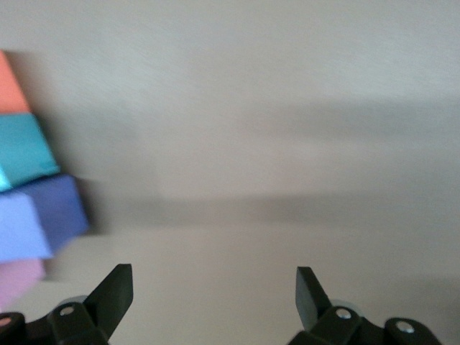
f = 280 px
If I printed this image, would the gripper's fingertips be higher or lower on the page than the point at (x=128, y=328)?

The gripper's fingertips are higher in the image.

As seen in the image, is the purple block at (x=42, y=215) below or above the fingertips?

In the image, the purple block at (x=42, y=215) is above the fingertips.

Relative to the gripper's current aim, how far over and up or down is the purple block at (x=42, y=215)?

Adjust 15.8cm to the left and 2.0cm up.

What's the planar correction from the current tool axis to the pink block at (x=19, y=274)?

You'd move 21.2cm to the left and 5.2cm down.

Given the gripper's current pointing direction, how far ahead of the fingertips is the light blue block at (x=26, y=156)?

About 9.4cm, forward only.

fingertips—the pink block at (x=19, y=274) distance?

24.9cm from the fingertips.

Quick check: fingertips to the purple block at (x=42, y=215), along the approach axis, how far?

Close to 8.1cm.

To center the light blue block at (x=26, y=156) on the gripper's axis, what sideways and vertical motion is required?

It's 17.8cm to the left and 7.2cm up.

